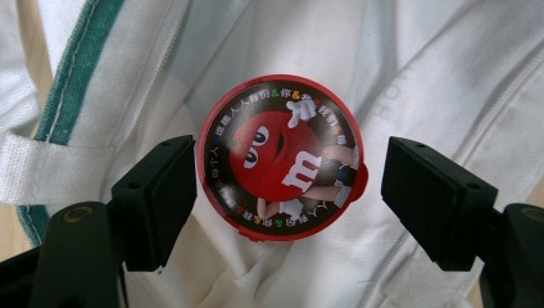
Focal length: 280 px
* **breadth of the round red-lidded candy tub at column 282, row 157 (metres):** 0.064
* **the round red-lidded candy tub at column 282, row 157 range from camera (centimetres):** 10.5
